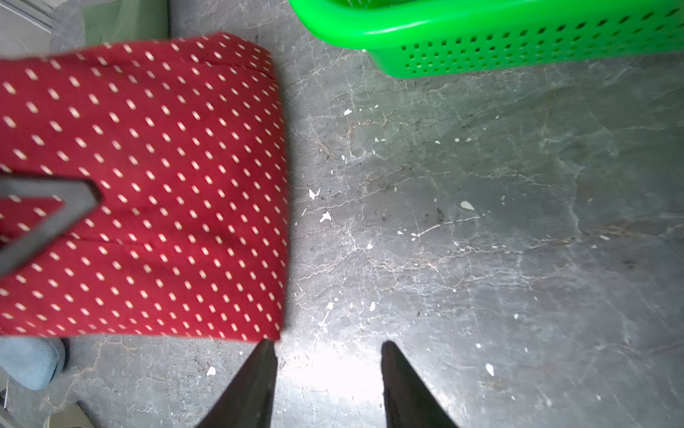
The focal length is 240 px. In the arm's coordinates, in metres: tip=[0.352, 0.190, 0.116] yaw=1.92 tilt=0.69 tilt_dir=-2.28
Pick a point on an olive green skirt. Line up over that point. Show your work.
Olive green skirt: pixel (125, 18)
Going straight down, the gripper lands at: (380, 298)
Error right in the picture ≈ -0.293 m
Error up in the picture ≈ 0.293 m
Picture right, in the arm's axes = (cos(yaw), sin(yaw)) = (cos(1.92), sin(1.92)) = (-0.342, 0.940)
Picture up, in the arm's axes = (-sin(yaw), cos(yaw)) = (-0.940, -0.342)
Move = error right * picture right + error up * picture up = -0.293 * (-0.342, 0.940) + 0.293 * (-0.940, -0.342) = (-0.175, -0.376) m
Goal = tip + move = (0.352, 0.190) + (-0.175, -0.376) = (0.177, -0.186) m
Distance to move = sqrt((-0.175)^2 + (-0.376)^2) = 0.415 m
Lined up before the move (within 0.02 m)? 0.415 >= 0.02, so no
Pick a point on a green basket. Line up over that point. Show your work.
Green basket: pixel (481, 44)
Going straight down, the gripper lands at: (380, 298)
Error right in the picture ≈ 0.068 m
Error up in the picture ≈ 0.141 m
Picture right, in the arm's axes = (cos(yaw), sin(yaw)) = (cos(1.92), sin(1.92)) = (-0.342, 0.940)
Picture up, in the arm's axes = (-sin(yaw), cos(yaw)) = (-0.940, -0.342)
Move = error right * picture right + error up * picture up = 0.068 * (-0.342, 0.940) + 0.141 * (-0.940, -0.342) = (-0.156, 0.016) m
Goal = tip + move = (0.352, 0.190) + (-0.156, 0.016) = (0.196, 0.206) m
Distance to move = sqrt((-0.156)^2 + 0.016^2) = 0.157 m
Lined up before the move (within 0.02 m)? 0.157 >= 0.02, so no
